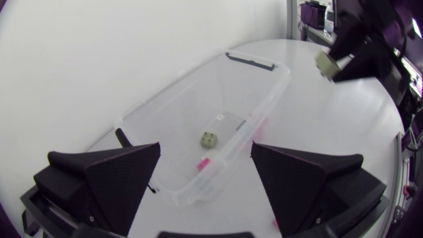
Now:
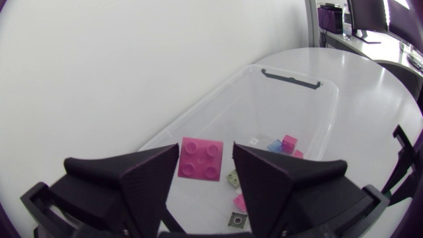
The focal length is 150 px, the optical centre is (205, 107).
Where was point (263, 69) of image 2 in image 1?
[227, 53]
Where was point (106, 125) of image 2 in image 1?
[91, 102]
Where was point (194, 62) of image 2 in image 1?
[172, 46]
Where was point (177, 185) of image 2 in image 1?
hidden
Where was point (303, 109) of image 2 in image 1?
[261, 88]
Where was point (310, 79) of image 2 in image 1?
[268, 62]
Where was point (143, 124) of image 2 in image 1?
[123, 101]
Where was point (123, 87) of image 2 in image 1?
[107, 67]
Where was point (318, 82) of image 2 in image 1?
[273, 64]
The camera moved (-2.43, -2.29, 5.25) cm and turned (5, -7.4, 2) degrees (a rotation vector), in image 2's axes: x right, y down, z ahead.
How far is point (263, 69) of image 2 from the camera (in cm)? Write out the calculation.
Same point in image 1: (227, 53)
Lens distortion: too large to triangulate
Estimated depth ≈ 27.2 cm
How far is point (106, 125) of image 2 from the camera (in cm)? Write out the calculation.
Same point in image 1: (91, 102)
Lens distortion: too large to triangulate
Estimated depth ≈ 37.4 cm
